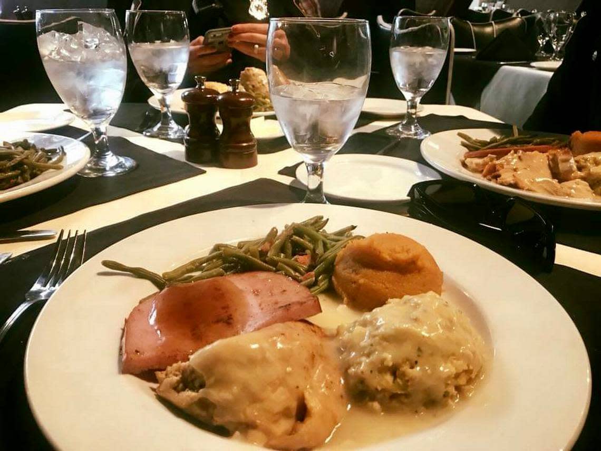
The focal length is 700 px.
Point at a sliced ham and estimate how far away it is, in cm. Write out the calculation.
Pixel: (208, 317)
Endpoints: (121, 344), (305, 288)
Apparent size = √((305 − 121)² + (344 − 288)²) = 192 px
Real size ≈ 11.7 cm
Depth = focal length × real size ÷ apparent size = 700 × 11.7 ÷ 192 = 42.7 cm
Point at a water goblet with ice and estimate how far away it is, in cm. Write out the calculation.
Pixel: (87, 74)
Endpoints: (70, 9), (114, 174)
Apparent size = √((114 − 70)² + (174 − 9)²) = 171 px
Real size ≈ 16.3 cm
Depth = focal length × real size ÷ apparent size = 700 × 16.3 ÷ 171 = 66.7 cm
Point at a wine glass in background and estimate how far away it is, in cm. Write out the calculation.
Pixel: (317, 87)
Endpoints: (316, 202), (319, 20)
Apparent size = √((319 − 316)² + (202 − 20)²) = 182 px
Real size ≈ 14.5 cm
Depth = focal length × real size ÷ apparent size = 700 × 14.5 ÷ 182 = 55.8 cm
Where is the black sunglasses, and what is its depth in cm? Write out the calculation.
Pixel: (486, 220)
Endpoints: (411, 187), (554, 249)
Apparent size = √((554 − 411)² + (249 − 187)²) = 156 px
Real size ≈ 12.3 cm
Depth = focal length × real size ÷ apparent size = 700 × 12.3 ÷ 156 = 55.2 cm
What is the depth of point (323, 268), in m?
0.497
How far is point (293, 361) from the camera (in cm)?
38.9
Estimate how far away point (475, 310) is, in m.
0.448
